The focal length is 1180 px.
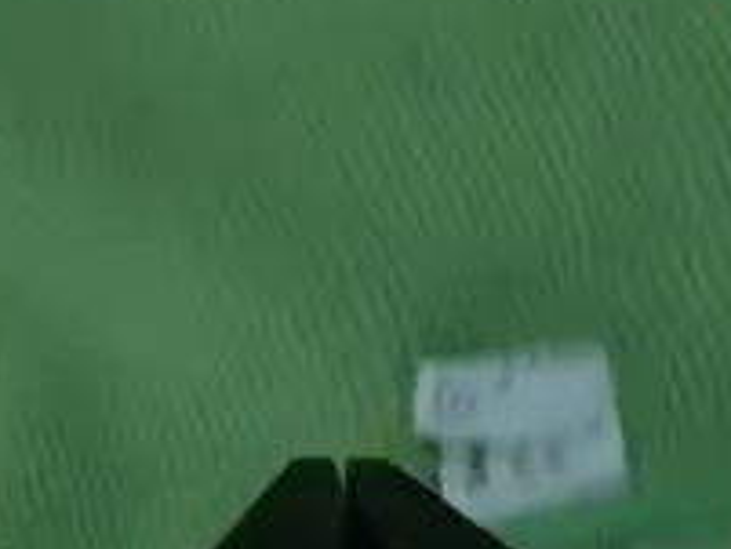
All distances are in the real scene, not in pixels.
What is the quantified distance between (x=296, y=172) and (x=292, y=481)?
64 mm

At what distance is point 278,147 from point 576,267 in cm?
4.1

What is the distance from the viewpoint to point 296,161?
15.4 cm

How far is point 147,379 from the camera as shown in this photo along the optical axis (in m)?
0.15

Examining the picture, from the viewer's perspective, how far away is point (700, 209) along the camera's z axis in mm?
152

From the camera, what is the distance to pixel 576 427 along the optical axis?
15.0cm

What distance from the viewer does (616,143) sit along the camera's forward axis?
15.3 cm

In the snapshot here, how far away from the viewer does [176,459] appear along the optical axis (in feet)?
0.50

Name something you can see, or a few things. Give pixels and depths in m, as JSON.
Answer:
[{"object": "small white label", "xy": [521, 427], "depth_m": 0.150}]

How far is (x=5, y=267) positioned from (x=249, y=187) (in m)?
0.04

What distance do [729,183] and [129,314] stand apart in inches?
3.07

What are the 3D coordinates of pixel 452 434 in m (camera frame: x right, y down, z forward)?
(0.011, 0.020, 0.150)

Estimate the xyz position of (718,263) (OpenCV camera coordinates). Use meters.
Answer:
(0.043, -0.001, 0.151)

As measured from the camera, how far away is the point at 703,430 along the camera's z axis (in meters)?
0.15

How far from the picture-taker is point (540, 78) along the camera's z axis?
15.4 cm
